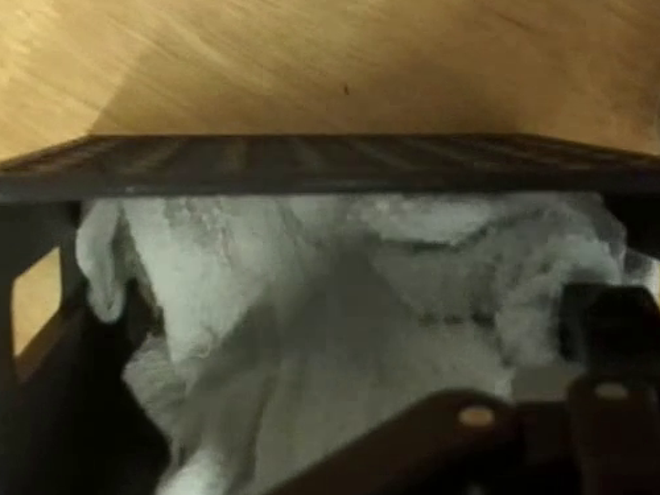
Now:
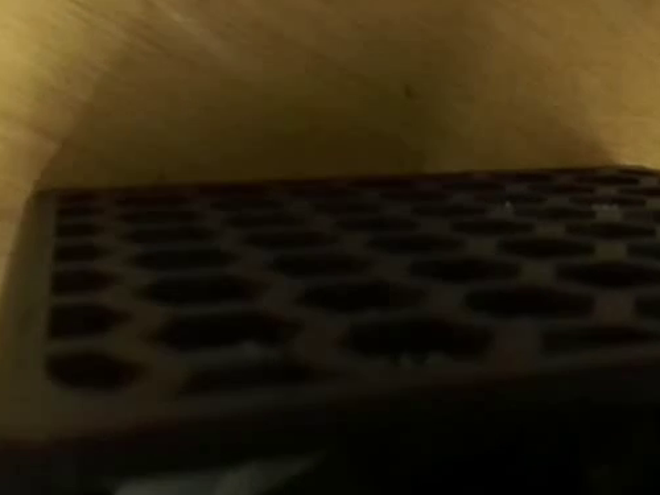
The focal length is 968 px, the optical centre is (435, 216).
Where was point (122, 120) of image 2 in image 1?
[139, 98]
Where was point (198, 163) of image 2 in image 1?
[190, 131]
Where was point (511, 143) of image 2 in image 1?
[425, 134]
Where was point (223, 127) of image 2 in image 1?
[209, 107]
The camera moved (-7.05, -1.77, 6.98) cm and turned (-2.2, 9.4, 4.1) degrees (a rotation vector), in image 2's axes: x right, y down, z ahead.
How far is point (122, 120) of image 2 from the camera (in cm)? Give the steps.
Match in image 1: (139, 98)
Lens distortion: small
Corrected for the turn = (139, 98) rotated by (2.2, -9.4, -4.1) degrees = (-58, 80)
Shift in x = -58 - 122 = -180 px
Pixels from centre = -58 - 435 = -493 px
Depth = (focal length * move right - pixels from centre * move ahead) / shift = (968 * (-7.05) - (-493) * 6.98) / (-180) = (-6824.4 - (-3441.14)) / (-180) = -3383.26 / (-180) = 18.8 cm
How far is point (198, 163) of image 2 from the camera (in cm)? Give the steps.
Match in image 1: (190, 131)
Lens distortion: small
Corrected for the turn = (190, 131) rotated by (2.2, -9.4, -4.1) degrees = (3, 112)
Shift in x = 3 - 198 = -195 px
Pixels from centre = 3 - 435 = -432 px
Depth = (focal length * move right - pixels from centre * move ahead) / shift = (968 * (-7.05) - (-432) * 6.98) / (-195) = (-6824.4 - (-3015.36)) / (-195) = -3809.04 / (-195) = 19.5 cm
